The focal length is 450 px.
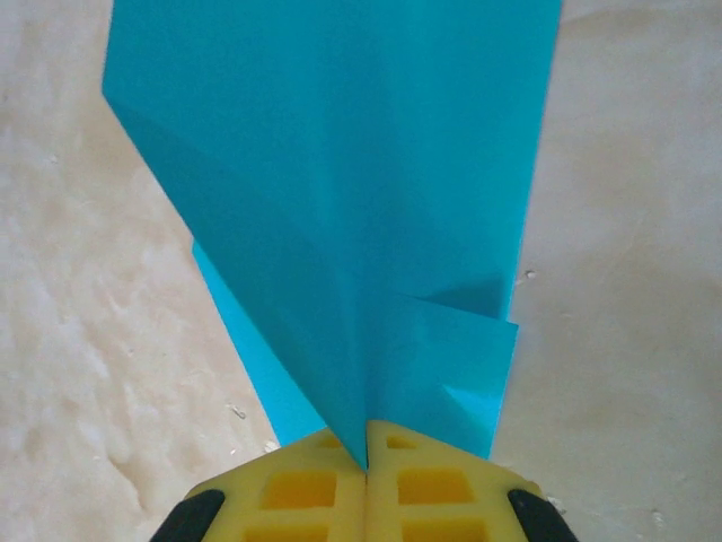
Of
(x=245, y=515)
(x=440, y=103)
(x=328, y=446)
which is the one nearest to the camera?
(x=245, y=515)

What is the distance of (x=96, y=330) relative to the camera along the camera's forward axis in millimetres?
162

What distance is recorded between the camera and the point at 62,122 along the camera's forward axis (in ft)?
0.598

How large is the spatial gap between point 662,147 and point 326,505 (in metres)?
0.089

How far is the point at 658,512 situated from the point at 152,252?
153mm

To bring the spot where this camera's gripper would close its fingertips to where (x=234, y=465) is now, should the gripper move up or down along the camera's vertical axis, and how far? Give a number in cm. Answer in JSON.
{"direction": "down", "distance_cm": 2.0}

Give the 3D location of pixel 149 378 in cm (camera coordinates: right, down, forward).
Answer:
(-7.1, 3.4, 14.7)

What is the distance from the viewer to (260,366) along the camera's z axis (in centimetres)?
12.6

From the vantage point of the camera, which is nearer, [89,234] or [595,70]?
[595,70]

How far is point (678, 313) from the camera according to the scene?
81 millimetres

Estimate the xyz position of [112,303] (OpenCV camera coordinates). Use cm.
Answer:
(-9.0, 1.0, 15.9)

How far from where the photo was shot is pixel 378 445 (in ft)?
0.256

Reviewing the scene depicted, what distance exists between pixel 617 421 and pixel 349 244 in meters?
0.071

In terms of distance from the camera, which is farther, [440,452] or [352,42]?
[352,42]

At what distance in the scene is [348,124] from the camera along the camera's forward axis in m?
0.120

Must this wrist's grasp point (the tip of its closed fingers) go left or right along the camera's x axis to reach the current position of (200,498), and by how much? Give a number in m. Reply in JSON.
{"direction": "left", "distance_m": 0.023}

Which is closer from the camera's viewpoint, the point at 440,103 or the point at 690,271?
the point at 690,271

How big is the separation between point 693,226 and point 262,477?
0.088 metres

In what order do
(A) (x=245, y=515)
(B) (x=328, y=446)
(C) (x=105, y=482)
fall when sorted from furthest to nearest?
(C) (x=105, y=482)
(B) (x=328, y=446)
(A) (x=245, y=515)

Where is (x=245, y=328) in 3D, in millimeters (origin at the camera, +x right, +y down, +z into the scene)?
(-34, 15, 130)

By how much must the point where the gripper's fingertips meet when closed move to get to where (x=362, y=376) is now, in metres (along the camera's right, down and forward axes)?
(0.000, -0.011, 0.013)

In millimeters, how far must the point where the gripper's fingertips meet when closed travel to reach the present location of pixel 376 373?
18

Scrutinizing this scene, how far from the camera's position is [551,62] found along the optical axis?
9.5 centimetres

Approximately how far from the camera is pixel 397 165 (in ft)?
0.369

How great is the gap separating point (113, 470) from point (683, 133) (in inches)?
7.43

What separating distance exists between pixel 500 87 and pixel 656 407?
0.243 feet

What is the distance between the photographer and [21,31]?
8.00 inches
